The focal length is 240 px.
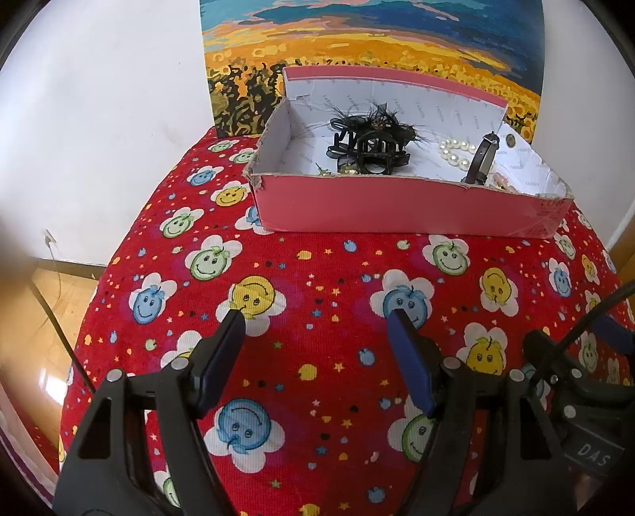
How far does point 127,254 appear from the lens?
16.1cm

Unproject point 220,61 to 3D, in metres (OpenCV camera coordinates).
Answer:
(-0.118, -0.244, 0.222)

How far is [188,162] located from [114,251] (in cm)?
64.7

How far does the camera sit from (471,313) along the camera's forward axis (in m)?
0.121

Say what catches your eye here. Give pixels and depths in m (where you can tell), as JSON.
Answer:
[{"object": "dark-strapped watch", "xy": [478, 158], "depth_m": 0.145}, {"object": "white pearl bracelet", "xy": [454, 157]}, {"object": "red smiley-face cloth", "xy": [318, 317], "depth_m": 0.128}, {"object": "sunflower-field painting", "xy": [368, 51], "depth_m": 0.211}, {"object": "pink cardboard box", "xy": [397, 206], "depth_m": 0.143}]

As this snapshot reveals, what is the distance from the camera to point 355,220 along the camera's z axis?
0.155m

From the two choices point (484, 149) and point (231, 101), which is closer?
point (484, 149)

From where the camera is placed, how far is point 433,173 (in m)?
0.210

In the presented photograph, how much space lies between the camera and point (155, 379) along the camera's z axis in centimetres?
6.1

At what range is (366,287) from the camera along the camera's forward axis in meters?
0.138

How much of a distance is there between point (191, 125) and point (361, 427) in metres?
0.447

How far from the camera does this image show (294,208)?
0.150 m

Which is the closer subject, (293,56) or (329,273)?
(329,273)

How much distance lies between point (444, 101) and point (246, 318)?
0.973 ft

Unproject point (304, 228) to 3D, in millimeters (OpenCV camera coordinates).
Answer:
(-6, -17, 162)

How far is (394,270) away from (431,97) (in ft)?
0.720

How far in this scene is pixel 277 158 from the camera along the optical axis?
20.8cm

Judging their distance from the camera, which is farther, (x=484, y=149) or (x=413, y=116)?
(x=413, y=116)
